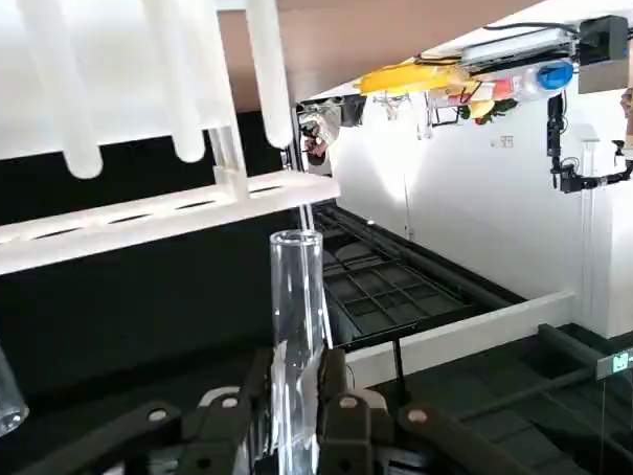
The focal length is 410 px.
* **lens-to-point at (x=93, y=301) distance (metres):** 1.25
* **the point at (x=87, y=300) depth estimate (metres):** 1.25
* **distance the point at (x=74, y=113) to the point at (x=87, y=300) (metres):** 1.32
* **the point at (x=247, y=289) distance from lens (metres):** 1.38
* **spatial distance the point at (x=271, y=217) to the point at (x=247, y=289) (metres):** 0.26
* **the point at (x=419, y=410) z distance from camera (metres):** 0.10
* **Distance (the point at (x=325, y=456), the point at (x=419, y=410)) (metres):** 0.03
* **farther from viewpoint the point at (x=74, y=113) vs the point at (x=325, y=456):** point at (x=74, y=113)
